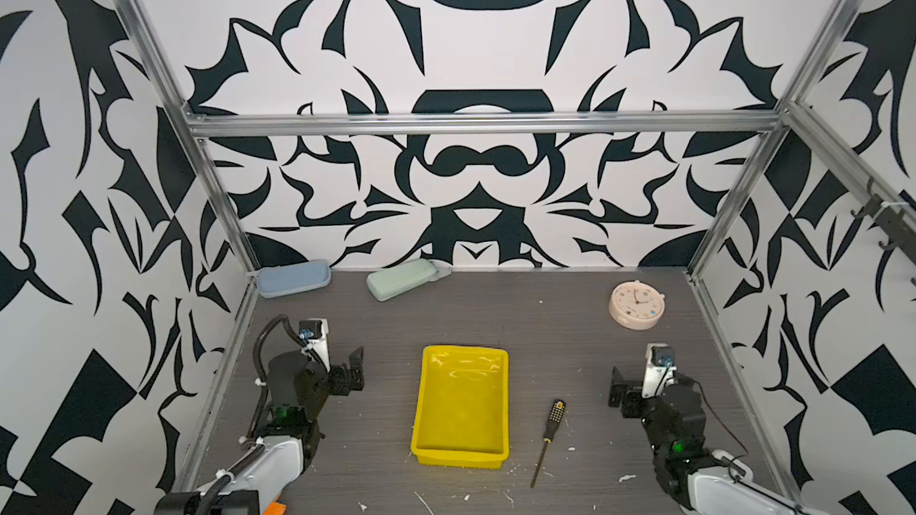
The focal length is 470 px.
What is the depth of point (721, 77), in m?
0.897
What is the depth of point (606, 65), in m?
0.886
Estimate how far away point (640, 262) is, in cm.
126.8
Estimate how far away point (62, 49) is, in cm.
68.1
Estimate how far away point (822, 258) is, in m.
0.850
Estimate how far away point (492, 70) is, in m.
0.889
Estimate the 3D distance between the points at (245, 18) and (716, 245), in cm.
114.3
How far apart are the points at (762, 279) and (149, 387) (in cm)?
127.3
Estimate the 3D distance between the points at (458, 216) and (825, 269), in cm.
75.5
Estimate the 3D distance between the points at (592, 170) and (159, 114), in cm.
89.5
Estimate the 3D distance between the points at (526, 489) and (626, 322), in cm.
47.6
